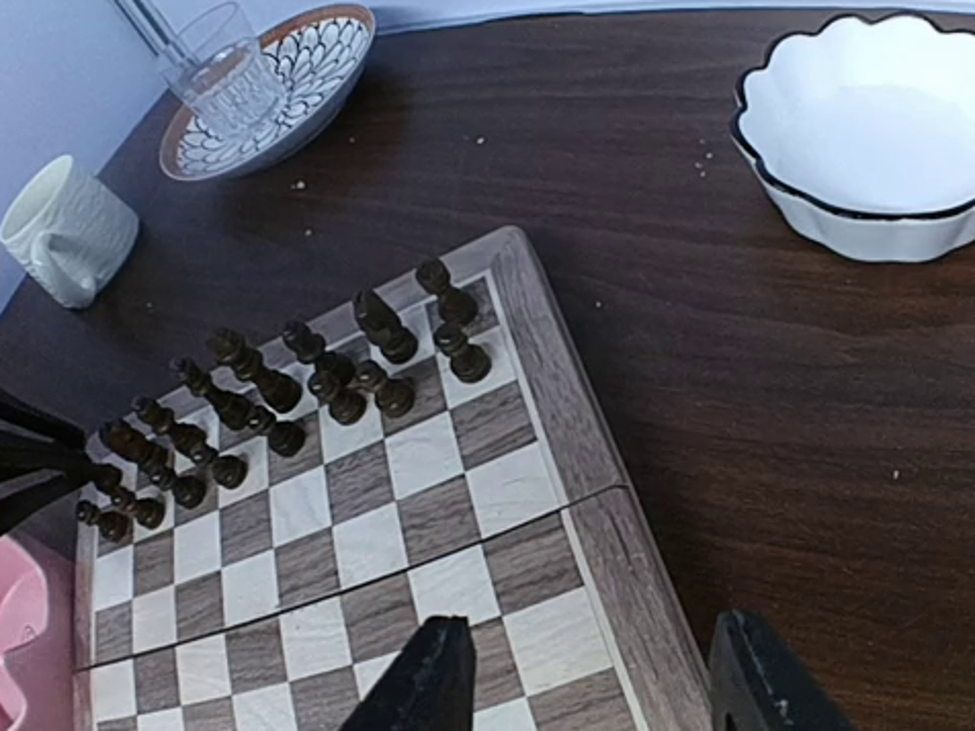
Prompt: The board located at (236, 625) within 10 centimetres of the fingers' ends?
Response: No.

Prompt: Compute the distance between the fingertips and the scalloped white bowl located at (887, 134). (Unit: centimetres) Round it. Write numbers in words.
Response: Twenty-nine centimetres.

